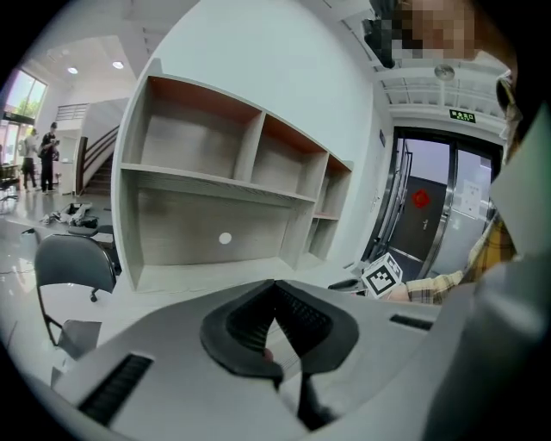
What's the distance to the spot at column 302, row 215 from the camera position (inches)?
22.2
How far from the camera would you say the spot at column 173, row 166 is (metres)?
0.318
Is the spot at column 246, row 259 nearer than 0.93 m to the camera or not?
Yes
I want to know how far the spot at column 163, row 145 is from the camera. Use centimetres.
28.0
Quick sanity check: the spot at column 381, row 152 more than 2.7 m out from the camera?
No
